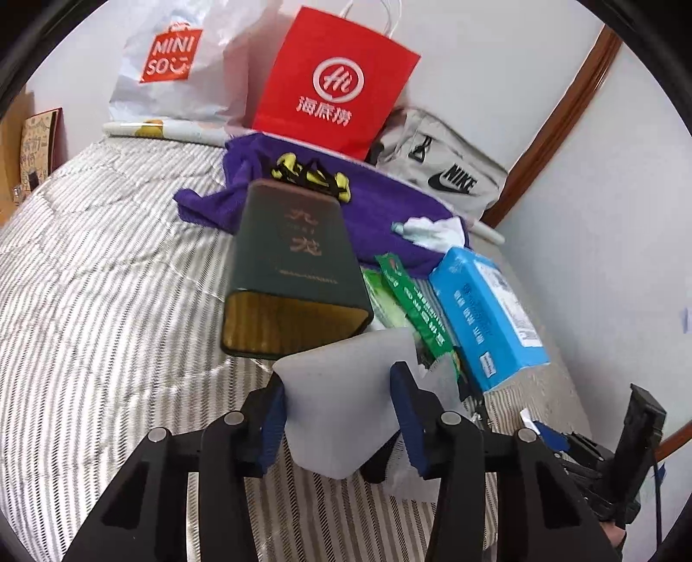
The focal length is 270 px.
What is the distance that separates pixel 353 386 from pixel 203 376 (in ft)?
0.297

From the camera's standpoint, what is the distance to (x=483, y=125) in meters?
0.512

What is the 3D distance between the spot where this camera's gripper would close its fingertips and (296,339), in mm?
38

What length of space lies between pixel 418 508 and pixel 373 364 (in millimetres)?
118

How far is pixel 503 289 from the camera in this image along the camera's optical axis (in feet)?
0.865

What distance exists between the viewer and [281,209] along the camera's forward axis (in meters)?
0.167

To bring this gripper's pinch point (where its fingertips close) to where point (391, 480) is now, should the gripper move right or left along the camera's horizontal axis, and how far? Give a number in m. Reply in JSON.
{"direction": "right", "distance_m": 0.031}

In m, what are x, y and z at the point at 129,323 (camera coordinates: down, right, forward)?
(0.014, -0.139, 0.133)

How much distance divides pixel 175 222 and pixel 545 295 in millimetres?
804

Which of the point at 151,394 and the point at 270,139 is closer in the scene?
the point at 151,394

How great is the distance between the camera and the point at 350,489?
13.2cm

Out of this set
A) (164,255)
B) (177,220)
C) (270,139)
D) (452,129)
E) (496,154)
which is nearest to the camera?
(164,255)

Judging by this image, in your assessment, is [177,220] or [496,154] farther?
[496,154]

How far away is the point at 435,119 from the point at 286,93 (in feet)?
0.961

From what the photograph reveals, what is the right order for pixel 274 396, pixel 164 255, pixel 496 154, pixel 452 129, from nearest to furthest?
pixel 274 396 < pixel 164 255 < pixel 452 129 < pixel 496 154

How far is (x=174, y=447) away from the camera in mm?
64

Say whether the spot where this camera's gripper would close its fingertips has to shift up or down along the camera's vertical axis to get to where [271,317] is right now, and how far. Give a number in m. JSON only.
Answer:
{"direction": "up", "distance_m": 0.027}

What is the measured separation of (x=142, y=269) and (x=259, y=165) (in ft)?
0.556

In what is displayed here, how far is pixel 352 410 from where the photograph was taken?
11.8 centimetres

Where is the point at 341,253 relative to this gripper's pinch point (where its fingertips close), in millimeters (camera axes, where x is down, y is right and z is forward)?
(-64, 0, 31)

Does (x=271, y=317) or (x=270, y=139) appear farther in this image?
(x=270, y=139)

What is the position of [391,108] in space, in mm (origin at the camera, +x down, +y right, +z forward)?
(-354, 92, 386)

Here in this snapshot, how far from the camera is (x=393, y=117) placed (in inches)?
17.59

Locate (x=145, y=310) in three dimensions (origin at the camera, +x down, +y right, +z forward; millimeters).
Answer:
(6, -133, 145)

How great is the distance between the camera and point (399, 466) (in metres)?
0.139

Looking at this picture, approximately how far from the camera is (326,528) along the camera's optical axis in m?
0.110

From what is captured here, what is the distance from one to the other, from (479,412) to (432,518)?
0.370 feet
